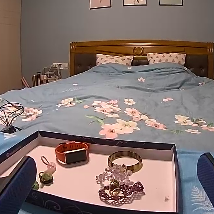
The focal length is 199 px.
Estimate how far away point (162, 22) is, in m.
2.206
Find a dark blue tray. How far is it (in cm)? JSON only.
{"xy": [101, 213], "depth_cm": 20.7}
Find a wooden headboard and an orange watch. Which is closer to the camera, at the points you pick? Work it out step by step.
Wooden headboard: pixel (142, 52), depth ~ 225.8 cm
Orange watch: pixel (72, 153), depth ~ 34.6 cm
Depths: 34.6 < 225.8
Closer to the camera: orange watch
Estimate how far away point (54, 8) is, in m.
2.510
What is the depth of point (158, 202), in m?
0.247
